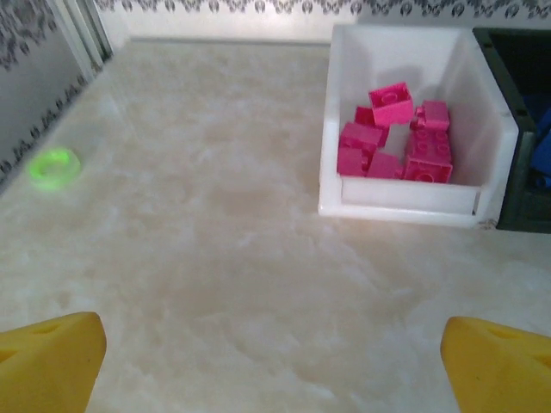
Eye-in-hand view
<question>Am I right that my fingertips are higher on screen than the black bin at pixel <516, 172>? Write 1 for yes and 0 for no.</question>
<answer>0</answer>
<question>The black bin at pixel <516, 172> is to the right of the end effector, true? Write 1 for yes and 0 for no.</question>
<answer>1</answer>
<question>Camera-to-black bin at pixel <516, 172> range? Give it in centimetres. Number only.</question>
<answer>21.3</answer>
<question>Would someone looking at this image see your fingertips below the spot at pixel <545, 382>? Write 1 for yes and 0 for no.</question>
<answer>0</answer>
